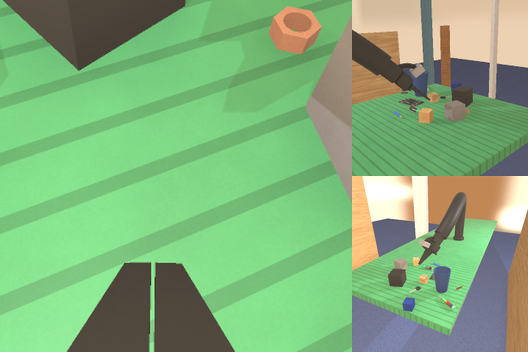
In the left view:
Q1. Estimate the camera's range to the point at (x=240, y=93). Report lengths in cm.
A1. About 16.5 centimetres.

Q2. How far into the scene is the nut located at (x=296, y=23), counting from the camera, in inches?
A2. About 7.1 inches.

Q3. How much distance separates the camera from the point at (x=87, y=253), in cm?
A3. About 13.1 centimetres.

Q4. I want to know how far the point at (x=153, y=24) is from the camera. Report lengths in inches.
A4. About 7.0 inches.

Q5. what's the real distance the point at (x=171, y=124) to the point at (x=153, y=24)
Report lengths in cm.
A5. About 4.8 centimetres.

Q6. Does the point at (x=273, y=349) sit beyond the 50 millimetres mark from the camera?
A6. Yes.

